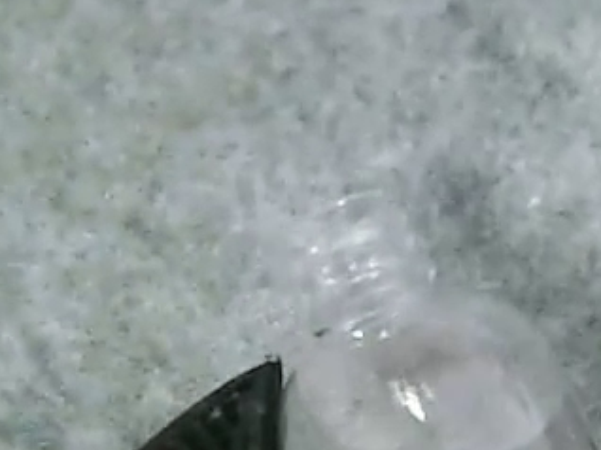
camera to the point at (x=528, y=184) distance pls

129 millimetres.

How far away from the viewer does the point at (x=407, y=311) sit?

134 millimetres.

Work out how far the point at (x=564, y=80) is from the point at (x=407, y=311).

43 millimetres.

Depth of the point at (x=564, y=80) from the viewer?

123 millimetres.

